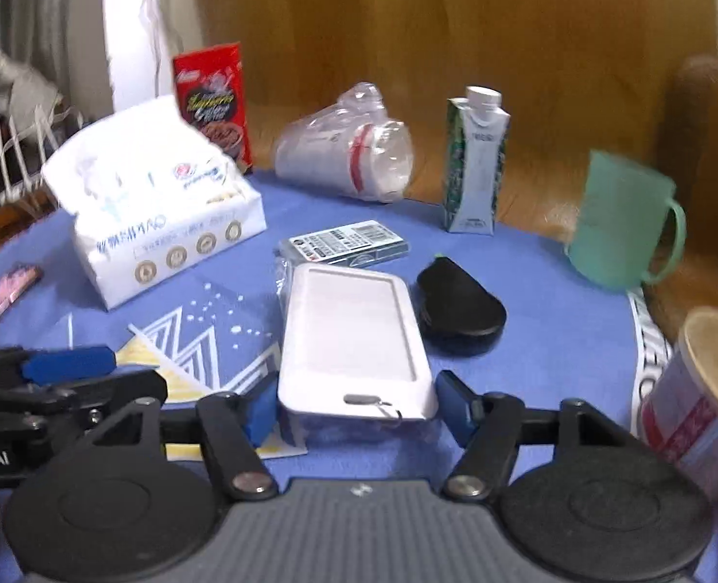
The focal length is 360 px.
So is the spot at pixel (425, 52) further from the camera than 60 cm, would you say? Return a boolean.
False
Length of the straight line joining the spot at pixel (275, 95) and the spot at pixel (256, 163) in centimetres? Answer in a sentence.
Taking depth into account, the spot at pixel (275, 95) and the spot at pixel (256, 163) are 11.5 cm apart.
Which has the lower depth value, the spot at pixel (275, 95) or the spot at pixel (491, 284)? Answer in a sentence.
Of the spot at pixel (275, 95) and the spot at pixel (491, 284), the lower depth value goes to the spot at pixel (491, 284).
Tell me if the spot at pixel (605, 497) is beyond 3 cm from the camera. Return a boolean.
True
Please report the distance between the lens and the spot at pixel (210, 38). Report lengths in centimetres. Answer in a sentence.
The camera depth at the spot at pixel (210, 38) is 46.7 cm.
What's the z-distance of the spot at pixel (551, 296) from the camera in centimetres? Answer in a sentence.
The spot at pixel (551, 296) appears at a camera distance of 22.0 cm.
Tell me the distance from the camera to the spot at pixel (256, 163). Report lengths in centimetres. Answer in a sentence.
The camera is separated from the spot at pixel (256, 163) by 48.8 cm.
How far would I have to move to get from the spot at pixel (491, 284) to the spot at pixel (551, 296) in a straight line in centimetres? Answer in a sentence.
The spot at pixel (491, 284) and the spot at pixel (551, 296) sit about 4.5 cm from each other.
